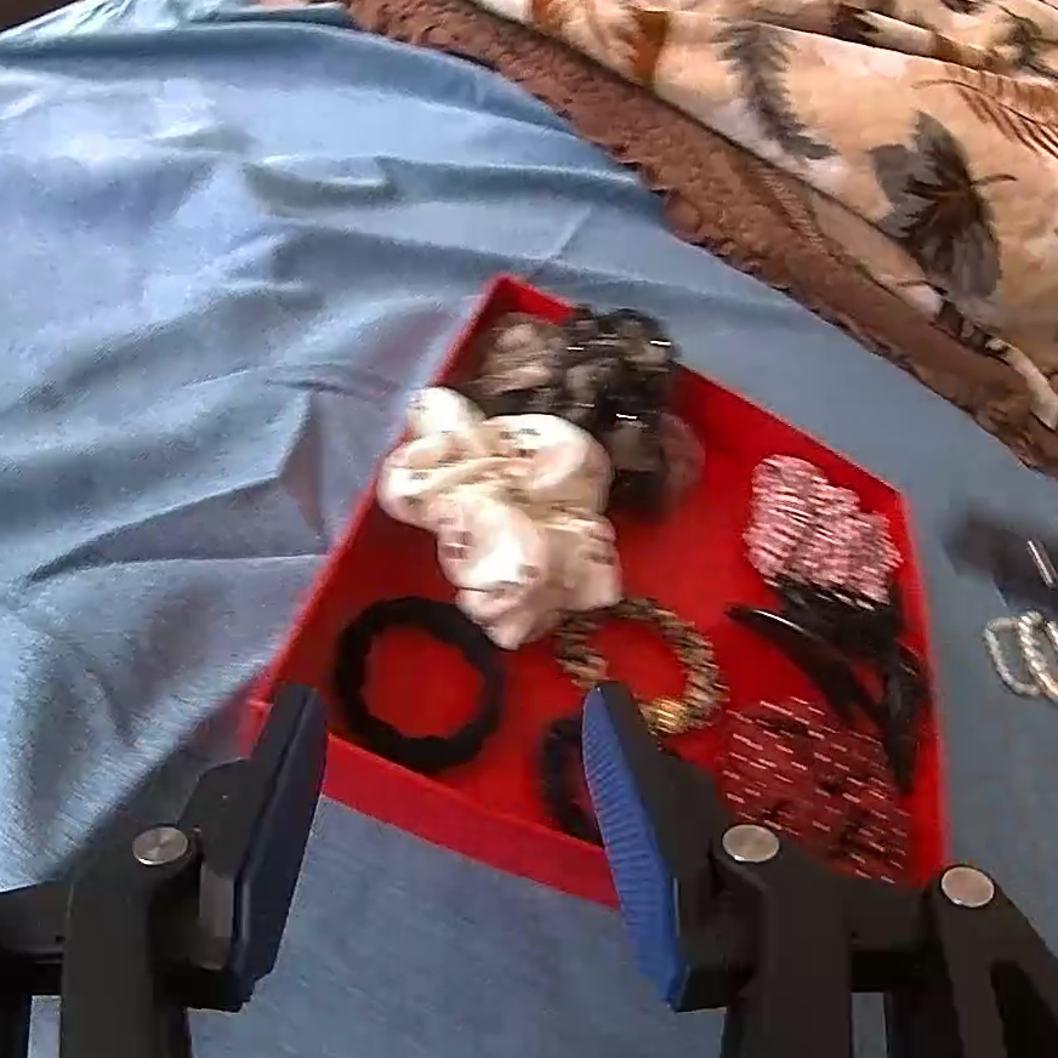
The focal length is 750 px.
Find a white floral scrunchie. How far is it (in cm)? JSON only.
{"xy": [507, 496], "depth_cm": 22.1}
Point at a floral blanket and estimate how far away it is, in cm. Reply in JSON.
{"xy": [1033, 178], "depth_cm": 40.1}
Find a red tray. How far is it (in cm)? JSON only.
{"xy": [682, 556], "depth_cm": 29.6}
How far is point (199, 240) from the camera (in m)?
0.322
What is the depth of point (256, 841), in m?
0.078
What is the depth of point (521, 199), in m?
0.461
